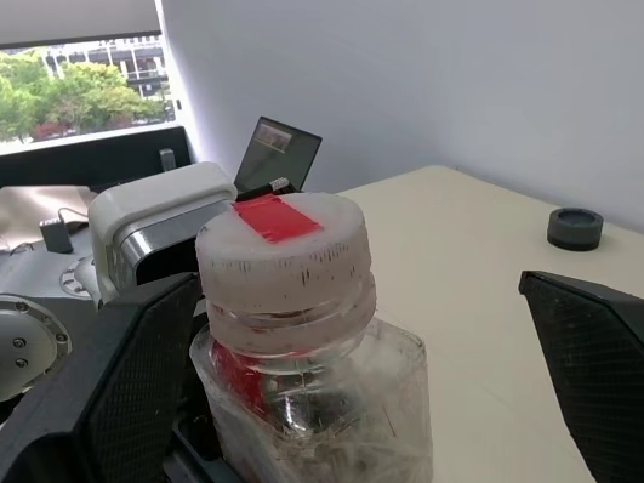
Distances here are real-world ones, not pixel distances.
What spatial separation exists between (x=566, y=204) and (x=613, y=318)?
0.725 meters

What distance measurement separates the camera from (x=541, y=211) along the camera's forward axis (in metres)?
0.715

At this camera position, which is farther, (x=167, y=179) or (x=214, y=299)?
(x=167, y=179)

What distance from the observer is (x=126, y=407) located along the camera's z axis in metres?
0.065

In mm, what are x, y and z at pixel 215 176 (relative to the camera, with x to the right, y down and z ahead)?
(-35, -21, 154)

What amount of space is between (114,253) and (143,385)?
77mm

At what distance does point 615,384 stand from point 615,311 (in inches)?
0.44

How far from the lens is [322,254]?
0.292 feet

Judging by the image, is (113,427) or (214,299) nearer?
(113,427)

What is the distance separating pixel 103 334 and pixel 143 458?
19 millimetres

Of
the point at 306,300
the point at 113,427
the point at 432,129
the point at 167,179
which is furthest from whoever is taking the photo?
the point at 432,129

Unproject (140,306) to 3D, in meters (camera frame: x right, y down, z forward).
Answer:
(-0.029, 0.011, 0.076)

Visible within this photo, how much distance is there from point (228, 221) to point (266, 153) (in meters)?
0.896

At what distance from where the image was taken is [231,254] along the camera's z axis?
90mm

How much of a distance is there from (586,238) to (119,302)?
635mm

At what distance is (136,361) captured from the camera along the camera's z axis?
6.9 cm

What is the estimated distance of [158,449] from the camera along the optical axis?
74 millimetres

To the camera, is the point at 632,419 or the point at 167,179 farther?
the point at 167,179

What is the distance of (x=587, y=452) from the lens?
0.081 m

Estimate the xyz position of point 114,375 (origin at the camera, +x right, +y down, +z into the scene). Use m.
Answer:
(-0.028, 0.018, 0.063)

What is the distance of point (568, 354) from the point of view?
0.087 m

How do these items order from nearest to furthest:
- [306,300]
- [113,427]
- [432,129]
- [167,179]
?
[113,427]
[306,300]
[167,179]
[432,129]

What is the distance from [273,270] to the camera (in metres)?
0.088
